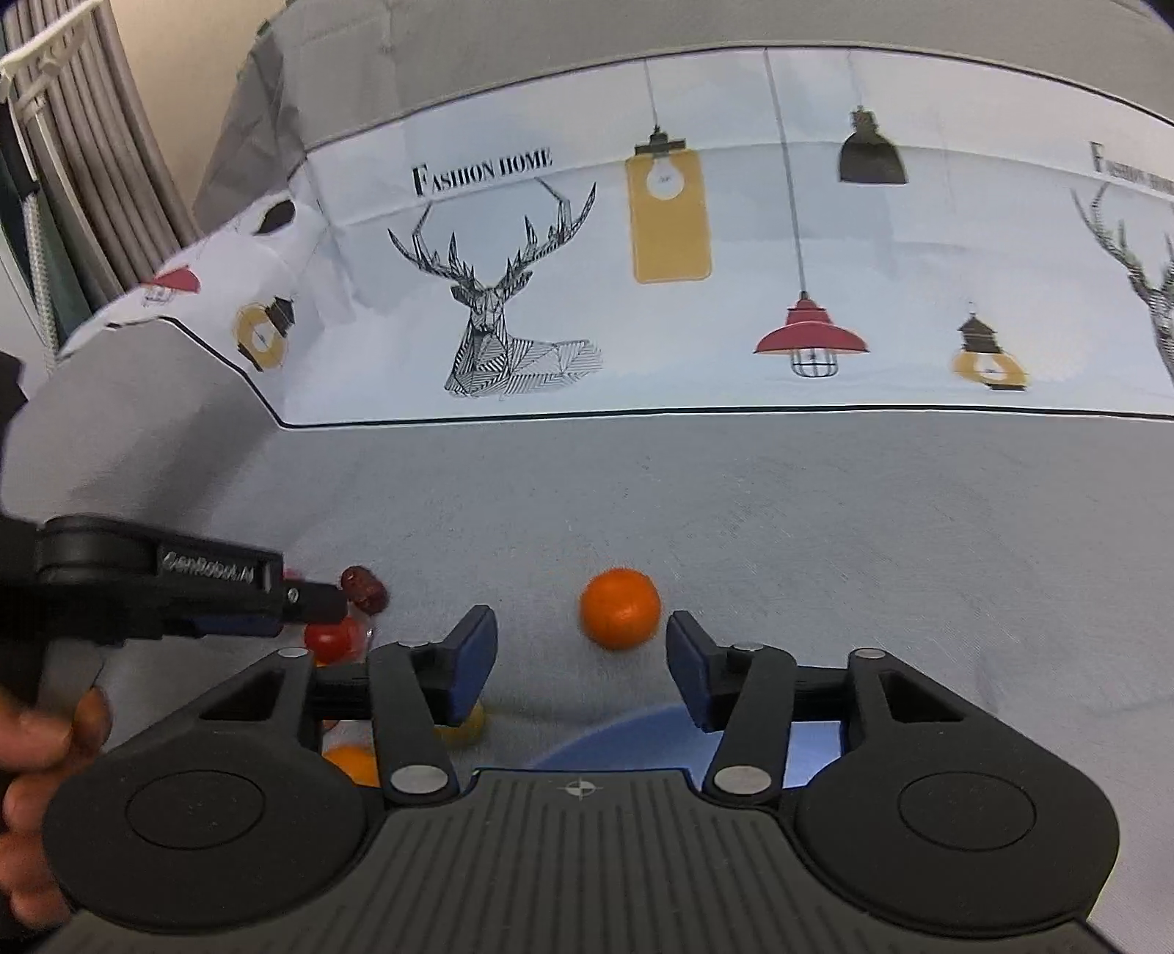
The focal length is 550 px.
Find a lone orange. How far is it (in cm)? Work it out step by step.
Location: (621, 607)
Opposite edges: (578, 609), (662, 609)
Span in pixels = 662 - 578 = 84 px
Physical span ~ 3.8 cm
Distance from the camera = focal length * physical span / span in pixels = 550 * 3.8 / 84 = 24.9 cm
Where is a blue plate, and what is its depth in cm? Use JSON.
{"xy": [661, 742], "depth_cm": 18.6}
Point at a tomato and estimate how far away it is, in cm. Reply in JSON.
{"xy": [331, 639], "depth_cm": 25.0}
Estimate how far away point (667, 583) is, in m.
0.262
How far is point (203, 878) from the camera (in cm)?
3.4
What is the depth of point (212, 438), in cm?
35.4
